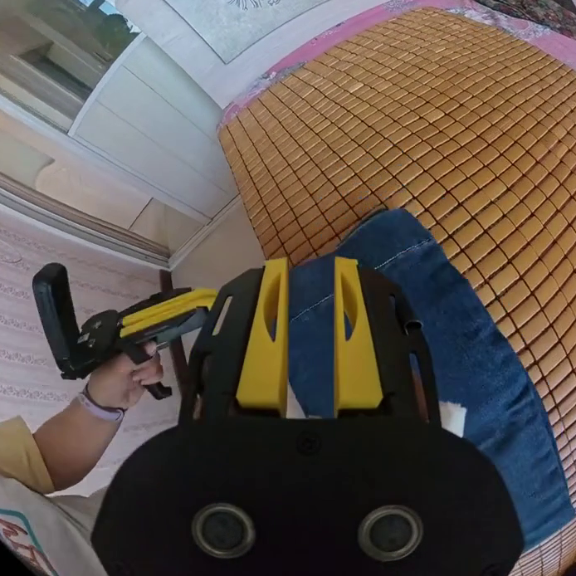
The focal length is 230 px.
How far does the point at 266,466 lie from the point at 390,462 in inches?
1.09

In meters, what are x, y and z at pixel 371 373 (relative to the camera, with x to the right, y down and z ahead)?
(0.025, 0.027, 0.067)

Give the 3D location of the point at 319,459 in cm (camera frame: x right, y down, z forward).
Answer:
(0.6, 3.9, 4.5)

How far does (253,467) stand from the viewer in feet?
0.147

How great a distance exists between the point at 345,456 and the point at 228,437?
28 mm

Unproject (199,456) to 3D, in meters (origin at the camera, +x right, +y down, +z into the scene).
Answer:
(-0.022, 0.041, 0.047)

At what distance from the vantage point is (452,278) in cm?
18.6

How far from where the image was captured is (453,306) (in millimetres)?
181

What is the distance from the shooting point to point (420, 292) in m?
0.200

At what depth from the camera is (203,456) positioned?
0.153 feet

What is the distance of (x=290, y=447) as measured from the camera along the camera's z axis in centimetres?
4.8

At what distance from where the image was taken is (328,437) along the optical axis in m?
0.049

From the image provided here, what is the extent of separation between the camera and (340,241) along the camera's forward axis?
259 mm

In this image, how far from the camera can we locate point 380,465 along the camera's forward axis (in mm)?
42
